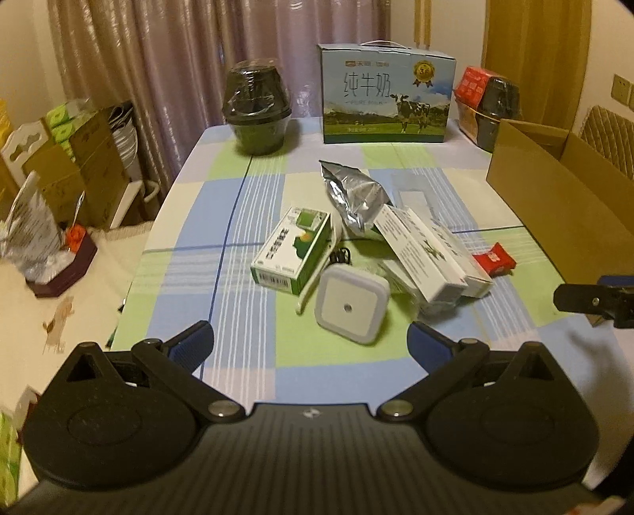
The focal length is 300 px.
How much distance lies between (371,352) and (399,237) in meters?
0.119

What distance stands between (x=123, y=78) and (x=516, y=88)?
1.662m

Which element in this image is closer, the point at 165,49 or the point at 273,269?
the point at 273,269

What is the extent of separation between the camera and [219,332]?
0.288 metres

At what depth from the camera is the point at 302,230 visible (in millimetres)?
350

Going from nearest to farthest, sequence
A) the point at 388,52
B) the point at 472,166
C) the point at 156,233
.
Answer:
the point at 156,233 < the point at 388,52 < the point at 472,166

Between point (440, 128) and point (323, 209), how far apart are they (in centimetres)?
35.8

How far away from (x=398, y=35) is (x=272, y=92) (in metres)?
1.015

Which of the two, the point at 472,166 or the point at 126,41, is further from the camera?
the point at 126,41

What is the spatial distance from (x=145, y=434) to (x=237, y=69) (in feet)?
1.803

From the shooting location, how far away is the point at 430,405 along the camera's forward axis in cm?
6.0

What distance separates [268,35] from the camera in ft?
3.763

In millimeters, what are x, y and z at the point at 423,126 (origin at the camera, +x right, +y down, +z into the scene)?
(238, -266, 558)

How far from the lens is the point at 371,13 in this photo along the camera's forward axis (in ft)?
3.460

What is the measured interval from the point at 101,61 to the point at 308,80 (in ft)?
3.845

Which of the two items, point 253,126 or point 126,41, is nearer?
point 253,126

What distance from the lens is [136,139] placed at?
4.035 feet

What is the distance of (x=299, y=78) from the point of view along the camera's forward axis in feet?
4.305

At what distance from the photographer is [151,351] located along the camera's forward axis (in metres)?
0.083

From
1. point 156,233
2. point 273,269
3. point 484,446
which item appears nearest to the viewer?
point 484,446

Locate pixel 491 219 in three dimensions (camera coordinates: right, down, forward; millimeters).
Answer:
(281, -51, 399)

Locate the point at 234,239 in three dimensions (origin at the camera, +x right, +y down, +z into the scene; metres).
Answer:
(-0.103, -0.017, 0.389)

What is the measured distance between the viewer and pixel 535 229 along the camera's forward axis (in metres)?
0.357
